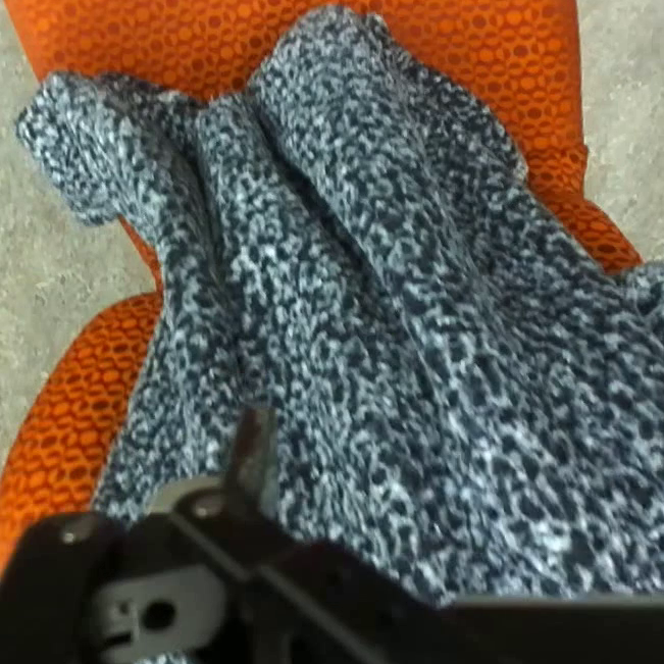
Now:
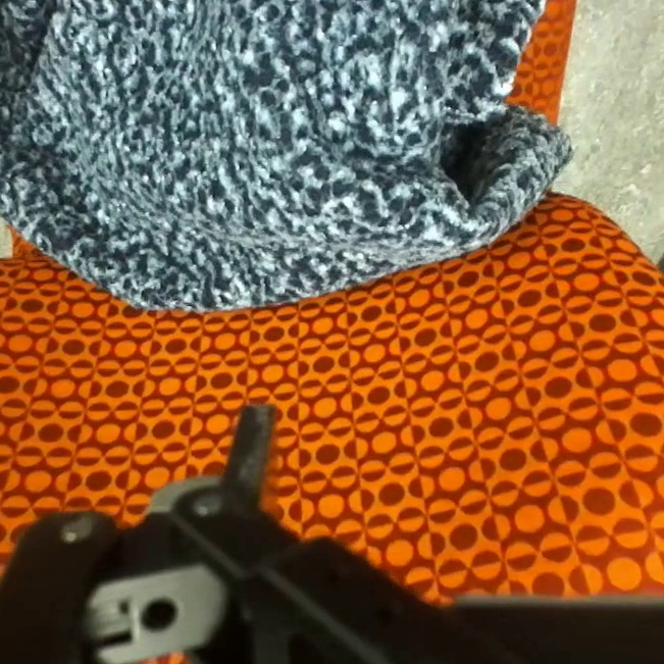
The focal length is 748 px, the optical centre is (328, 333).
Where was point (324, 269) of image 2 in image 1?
hidden
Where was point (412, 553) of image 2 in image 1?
hidden
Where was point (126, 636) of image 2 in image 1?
on the gripper
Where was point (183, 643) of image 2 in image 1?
on the gripper
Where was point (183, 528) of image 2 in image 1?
on the gripper
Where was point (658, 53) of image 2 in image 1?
out of view
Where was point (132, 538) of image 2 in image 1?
on the gripper
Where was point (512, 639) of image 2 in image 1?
on the gripper
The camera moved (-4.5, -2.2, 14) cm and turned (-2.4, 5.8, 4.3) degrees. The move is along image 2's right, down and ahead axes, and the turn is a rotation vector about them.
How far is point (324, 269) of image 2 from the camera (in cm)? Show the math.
Same point in image 1: hidden, so can't triangulate
Depth by eye ≈ 41.3 cm
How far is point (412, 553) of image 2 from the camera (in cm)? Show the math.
Same point in image 1: hidden, so can't triangulate
Depth by eye ≈ 33.9 cm
